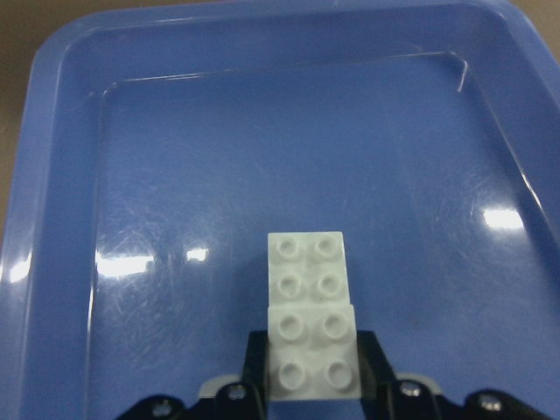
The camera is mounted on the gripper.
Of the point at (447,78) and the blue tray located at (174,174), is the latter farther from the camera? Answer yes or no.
no
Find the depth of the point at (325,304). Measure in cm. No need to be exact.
16 centimetres
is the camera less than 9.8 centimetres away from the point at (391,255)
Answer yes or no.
no
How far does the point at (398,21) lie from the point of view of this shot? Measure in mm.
236 millimetres
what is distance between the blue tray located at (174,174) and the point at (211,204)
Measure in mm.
26 millimetres
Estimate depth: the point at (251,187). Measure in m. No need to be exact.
0.21 metres
